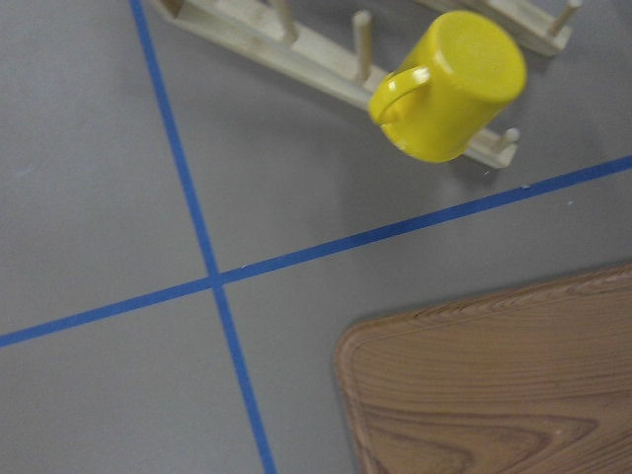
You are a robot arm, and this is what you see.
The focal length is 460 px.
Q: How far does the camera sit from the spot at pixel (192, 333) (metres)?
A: About 0.385 m
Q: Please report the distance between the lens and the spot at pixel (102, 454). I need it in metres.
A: About 0.392 m
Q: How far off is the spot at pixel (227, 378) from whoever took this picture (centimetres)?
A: About 38.1 cm
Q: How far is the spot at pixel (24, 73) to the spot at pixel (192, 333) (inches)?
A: About 10.8 in
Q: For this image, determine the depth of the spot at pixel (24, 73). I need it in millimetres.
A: About 406 mm
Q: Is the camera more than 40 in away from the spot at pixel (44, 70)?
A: No
